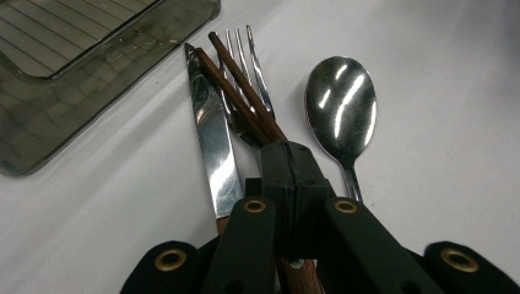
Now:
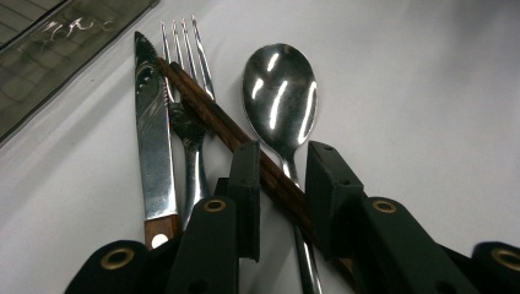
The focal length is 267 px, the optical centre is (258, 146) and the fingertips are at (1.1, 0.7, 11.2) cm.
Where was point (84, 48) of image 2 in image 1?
[150, 52]
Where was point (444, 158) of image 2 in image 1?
[506, 176]
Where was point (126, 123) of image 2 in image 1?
[189, 124]
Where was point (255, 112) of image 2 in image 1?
[320, 121]
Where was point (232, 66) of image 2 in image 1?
[288, 78]
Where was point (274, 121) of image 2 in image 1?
[335, 131]
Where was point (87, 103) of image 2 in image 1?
[151, 104]
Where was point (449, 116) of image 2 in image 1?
[507, 135]
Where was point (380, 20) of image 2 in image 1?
[431, 39]
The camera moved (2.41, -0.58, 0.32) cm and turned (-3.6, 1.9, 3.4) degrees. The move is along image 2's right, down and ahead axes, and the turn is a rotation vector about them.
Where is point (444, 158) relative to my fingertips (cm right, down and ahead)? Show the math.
Same point in image 1: (506, 176)
Lens distortion: small
With the camera's turn undone = (506, 176) rotated by (3.6, -1.9, -3.4) degrees = (490, 144)
Disparity in x = 490 − 444 = 46 px
Pixels from centre = 490 − 258 = 232 px
Depth = (focal length × move right − pixels from centre × move ahead) / disparity = (267 × 2.41 − 232 × 0.32) / 46 = (643.47 − 74.24) / 46 = 569.23 / 46 = 12.4 cm
Right of the camera = (x − centre x) × depth / focal length = (444 − 258) × 12.4 / 267 = 8.6 cm
Down from the camera = (y − centre y) × depth / focal length = (158 − 146) × 12.4 / 267 = 0.6 cm
From the fingertips = (right, down, depth) − fingertips = (8.6, 0.6, 12.4) − (1.1, 0.7, 11.2) = (7.5, -0.1, 1.2) cm
Between the fingers? no
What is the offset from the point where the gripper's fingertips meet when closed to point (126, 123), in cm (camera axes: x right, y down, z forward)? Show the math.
Same point in image 1: (189, 124)
Lens distortion: small
With the camera's turn undone = (189, 124) rotated by (3.6, -1.9, -3.4) degrees = (177, 111)
Disparity in x = 177 − 126 = 51 px
Pixels from centre = 177 − 258 = -81 px
Depth = (focal length × move right − pixels from centre × move ahead) / disparity = (267 × 2.41 − (-81) × 0.32) / 51 = (643.47 − (-25.92)) / 51 = 669.39 / 51 = 13.1 cm
Right of the camera = (x − centre x) × depth / focal length = (126 − 258) × 13.1 / 267 = -6.5 cm
Down from the camera = (y − centre y) × depth / focal length = (123 − 146) × 13.1 / 267 = -1.1 cm
From the fingertips = (right, down, depth) − fingertips = (-6.5, -1.1, 13.1) − (1.1, 0.7, 11.2) = (-7.6, -1.8, 1.9) cm
Between the fingers? no
